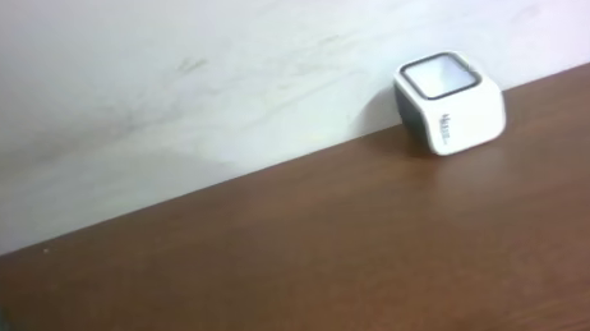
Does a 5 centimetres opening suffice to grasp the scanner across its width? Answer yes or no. No.
